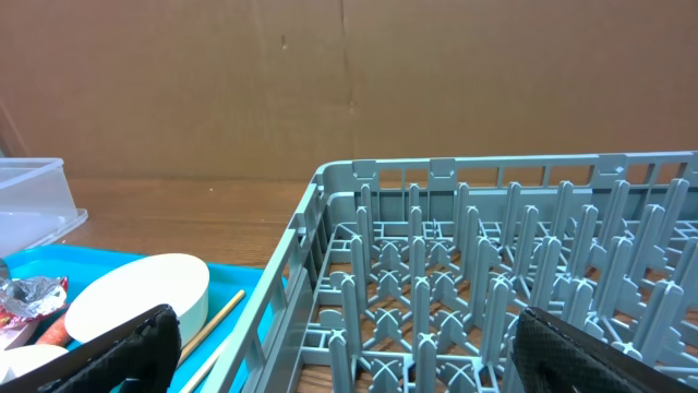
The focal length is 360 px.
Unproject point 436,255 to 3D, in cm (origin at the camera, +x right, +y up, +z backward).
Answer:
(9.9, -6.6, -38.5)

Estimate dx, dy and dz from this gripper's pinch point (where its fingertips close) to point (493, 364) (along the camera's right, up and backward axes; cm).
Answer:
(11.2, -9.3, -17.2)

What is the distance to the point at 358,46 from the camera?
545mm

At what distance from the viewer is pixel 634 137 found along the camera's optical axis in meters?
0.514

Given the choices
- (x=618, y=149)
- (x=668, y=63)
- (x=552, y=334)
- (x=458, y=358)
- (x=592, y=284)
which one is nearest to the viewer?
(x=552, y=334)

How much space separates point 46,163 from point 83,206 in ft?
0.407

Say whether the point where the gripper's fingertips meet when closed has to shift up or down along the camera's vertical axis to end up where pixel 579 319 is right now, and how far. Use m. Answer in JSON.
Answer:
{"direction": "down", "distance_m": 0.050}

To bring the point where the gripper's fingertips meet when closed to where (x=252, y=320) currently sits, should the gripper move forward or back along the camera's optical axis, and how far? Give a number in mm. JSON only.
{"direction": "forward", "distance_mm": 121}

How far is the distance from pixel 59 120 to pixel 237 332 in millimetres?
799

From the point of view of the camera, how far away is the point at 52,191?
535mm

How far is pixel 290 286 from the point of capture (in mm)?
296

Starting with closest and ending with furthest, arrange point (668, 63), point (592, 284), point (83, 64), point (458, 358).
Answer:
point (458, 358) < point (592, 284) < point (668, 63) < point (83, 64)

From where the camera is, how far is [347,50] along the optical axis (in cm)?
55.0

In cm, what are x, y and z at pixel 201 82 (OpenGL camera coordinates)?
(-25.8, 20.1, -62.9)

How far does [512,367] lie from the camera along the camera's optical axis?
0.673 feet

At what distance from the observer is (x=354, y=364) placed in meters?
0.280

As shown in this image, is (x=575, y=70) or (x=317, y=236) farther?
(x=575, y=70)

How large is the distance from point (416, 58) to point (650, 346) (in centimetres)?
43.8

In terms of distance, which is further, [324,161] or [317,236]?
[324,161]

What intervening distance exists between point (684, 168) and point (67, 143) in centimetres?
103.5

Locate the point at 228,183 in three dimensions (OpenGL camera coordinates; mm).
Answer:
(-228, 22, -687)

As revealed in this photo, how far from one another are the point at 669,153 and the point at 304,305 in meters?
0.377

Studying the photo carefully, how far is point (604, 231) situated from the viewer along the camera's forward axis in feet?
1.202

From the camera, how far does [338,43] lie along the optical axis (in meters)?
0.549

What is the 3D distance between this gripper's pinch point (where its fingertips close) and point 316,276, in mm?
282

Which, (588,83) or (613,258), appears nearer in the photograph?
(613,258)

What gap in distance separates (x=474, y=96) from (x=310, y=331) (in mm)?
419
